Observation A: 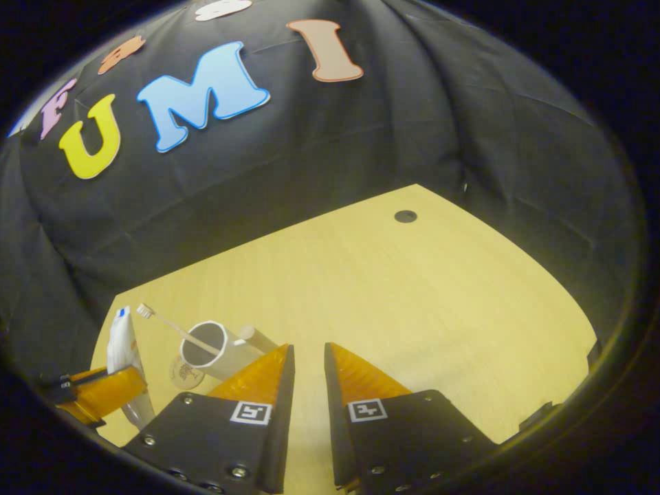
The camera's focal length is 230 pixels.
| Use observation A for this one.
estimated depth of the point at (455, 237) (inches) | 15.5 |
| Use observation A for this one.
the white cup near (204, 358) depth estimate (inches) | 8.7 |
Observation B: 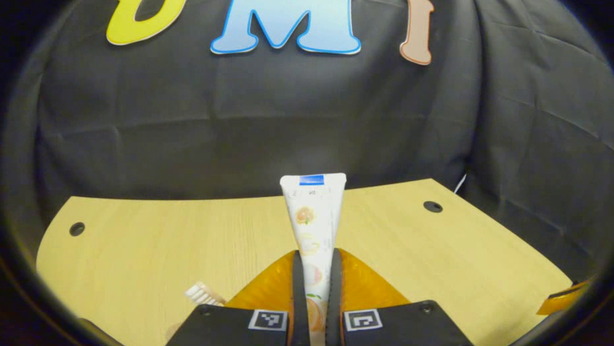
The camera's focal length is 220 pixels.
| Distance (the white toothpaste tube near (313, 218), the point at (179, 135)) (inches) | 20.0 |
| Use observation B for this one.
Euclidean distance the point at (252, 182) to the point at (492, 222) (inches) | 28.2 |
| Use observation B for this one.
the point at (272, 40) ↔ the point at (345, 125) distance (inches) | 13.3 |
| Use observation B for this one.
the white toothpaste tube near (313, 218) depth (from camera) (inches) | 4.7 |
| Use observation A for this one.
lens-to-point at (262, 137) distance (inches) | 18.3 |
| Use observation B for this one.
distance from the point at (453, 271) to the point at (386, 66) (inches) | 24.9 |
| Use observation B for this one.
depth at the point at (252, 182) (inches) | 23.0 |
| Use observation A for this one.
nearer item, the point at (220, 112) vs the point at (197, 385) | point at (197, 385) |
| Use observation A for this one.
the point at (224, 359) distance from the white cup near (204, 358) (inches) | 2.4 |
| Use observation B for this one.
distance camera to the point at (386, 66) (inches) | 20.9 |
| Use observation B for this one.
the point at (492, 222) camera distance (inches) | 16.5 |
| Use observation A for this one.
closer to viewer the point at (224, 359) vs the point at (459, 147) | point at (224, 359) |
